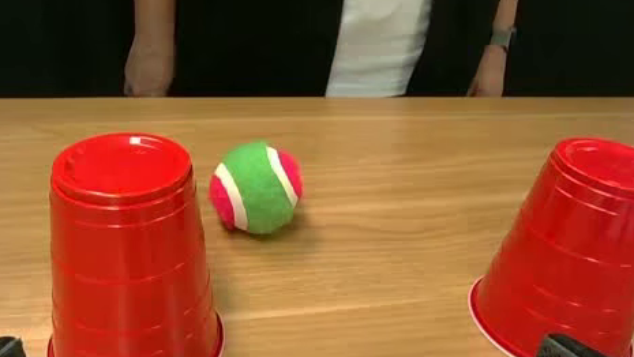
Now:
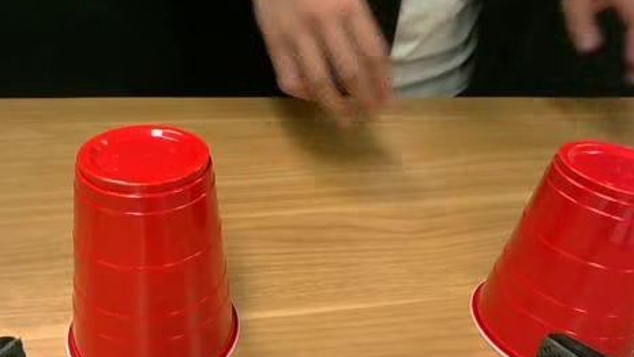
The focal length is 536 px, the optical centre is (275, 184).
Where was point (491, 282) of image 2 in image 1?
[489, 279]
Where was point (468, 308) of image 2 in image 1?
[467, 307]
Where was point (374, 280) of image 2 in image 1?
[372, 279]
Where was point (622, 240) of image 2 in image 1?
[618, 235]
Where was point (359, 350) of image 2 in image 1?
[358, 350]
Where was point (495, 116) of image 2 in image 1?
[492, 116]
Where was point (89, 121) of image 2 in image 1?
[86, 124]
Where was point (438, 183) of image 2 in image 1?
[436, 183]
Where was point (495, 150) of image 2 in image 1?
[493, 150]
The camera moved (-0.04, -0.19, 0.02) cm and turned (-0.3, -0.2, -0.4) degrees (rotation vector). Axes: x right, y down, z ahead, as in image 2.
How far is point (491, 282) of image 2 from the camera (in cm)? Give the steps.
In image 1: (489, 279)
Lens distortion: small
With the camera's turn undone = (489, 279) rotated by (0.3, 0.2, 0.4) degrees = (490, 278)
Disparity in y = 278 − 282 = -4 px, too small to triangulate
Estimated depth ≈ 32.5 cm
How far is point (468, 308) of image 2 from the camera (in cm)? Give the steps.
In image 1: (467, 307)
Lens distortion: small
With the camera's turn undone = (467, 307) rotated by (0.3, 0.2, 0.4) degrees = (468, 306)
Disparity in y = 306 − 308 = -2 px, too small to triangulate
Estimated depth ≈ 33.9 cm
